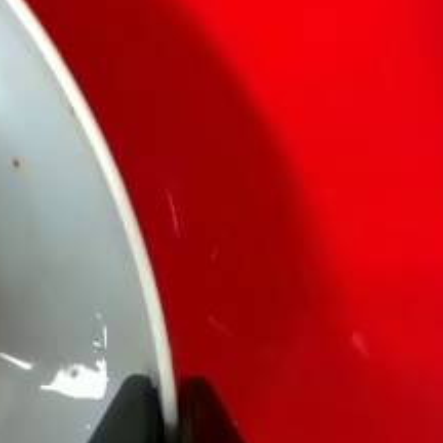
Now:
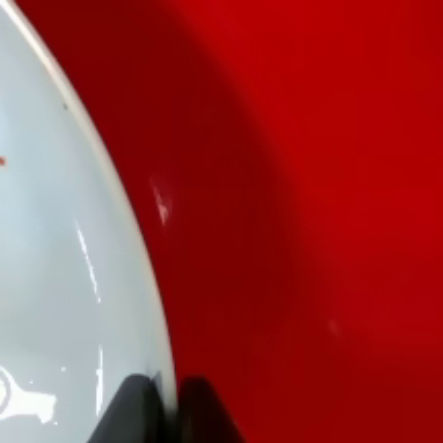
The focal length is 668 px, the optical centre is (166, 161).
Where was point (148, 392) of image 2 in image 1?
on the gripper
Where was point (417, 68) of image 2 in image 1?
out of view
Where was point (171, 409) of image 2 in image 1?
on the gripper
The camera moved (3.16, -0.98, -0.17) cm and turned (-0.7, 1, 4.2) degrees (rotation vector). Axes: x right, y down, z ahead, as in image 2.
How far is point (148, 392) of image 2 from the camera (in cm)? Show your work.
Same point in image 1: it moves with the camera, so can't triangulate
Estimated depth ≈ 8.5 cm
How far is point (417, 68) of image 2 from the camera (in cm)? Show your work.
Same point in image 1: out of view, so can't triangulate
Estimated depth ≈ 11.0 cm
